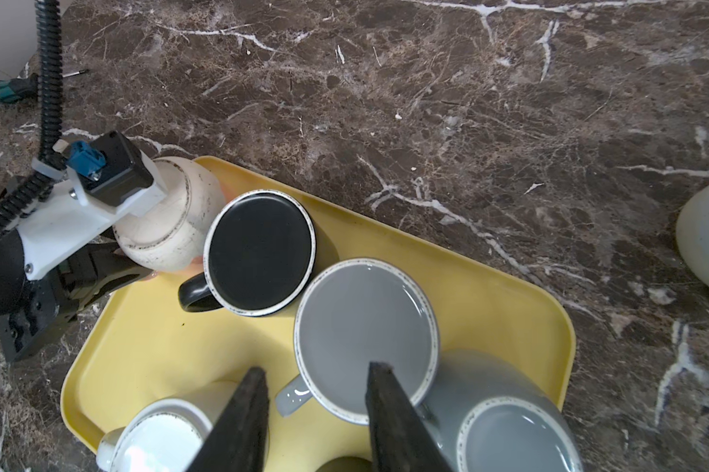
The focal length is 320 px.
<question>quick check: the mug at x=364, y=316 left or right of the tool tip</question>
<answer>right</answer>
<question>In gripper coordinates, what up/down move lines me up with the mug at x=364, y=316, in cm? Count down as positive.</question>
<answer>4.2</answer>
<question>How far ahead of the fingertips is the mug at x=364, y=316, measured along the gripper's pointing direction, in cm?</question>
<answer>6.4</answer>
